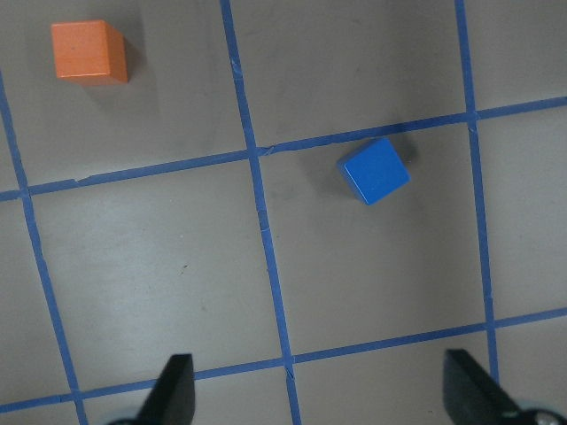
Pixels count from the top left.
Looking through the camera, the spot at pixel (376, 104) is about 0.435 metres away.
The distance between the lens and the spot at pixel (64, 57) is 0.373 metres.
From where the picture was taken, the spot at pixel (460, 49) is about 0.430 metres away.
